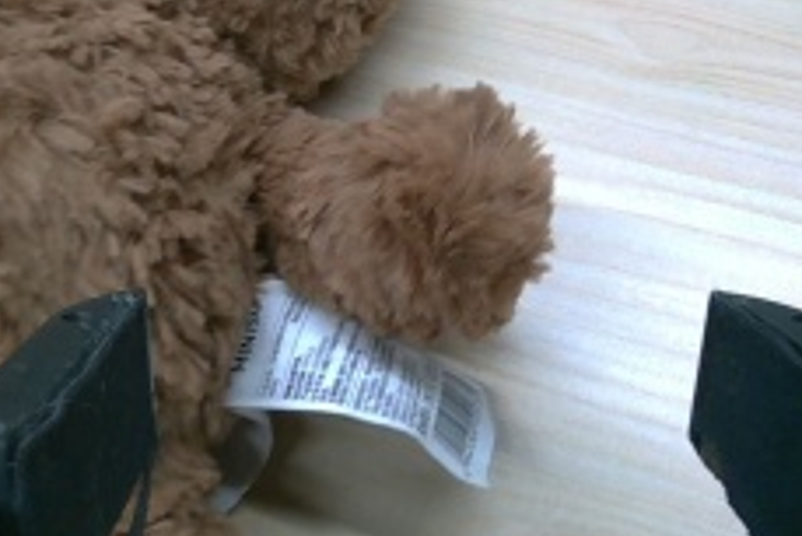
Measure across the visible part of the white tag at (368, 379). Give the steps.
Actual span ≈ 6.6 cm
Endpoints: (246, 341), (493, 419)
Span in the image = √((493 - 246)² + (419 - 341)²) = 259 px
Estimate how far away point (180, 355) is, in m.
0.164
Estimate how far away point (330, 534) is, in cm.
19.1
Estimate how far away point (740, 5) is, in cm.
24.9
